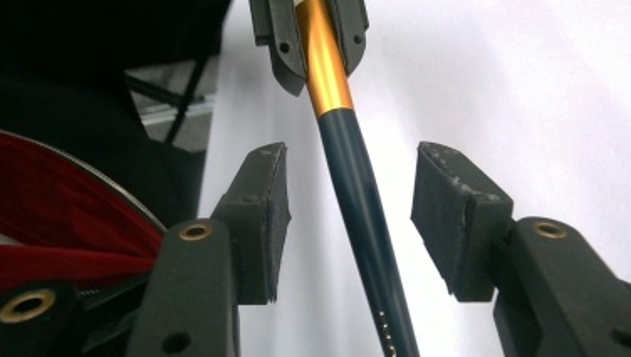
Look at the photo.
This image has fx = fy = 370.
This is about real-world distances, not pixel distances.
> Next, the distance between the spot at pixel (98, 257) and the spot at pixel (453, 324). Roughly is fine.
Approx. 8 in
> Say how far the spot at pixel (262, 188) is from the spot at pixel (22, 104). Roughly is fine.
Approx. 11 in
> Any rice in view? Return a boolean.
False
